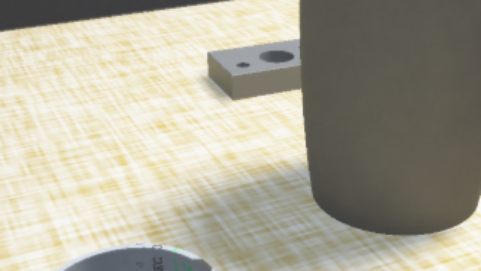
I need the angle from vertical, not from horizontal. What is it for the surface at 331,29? 1 deg
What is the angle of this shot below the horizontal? 26 deg
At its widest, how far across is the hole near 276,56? 3 centimetres
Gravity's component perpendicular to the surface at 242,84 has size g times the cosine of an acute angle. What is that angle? 90 deg
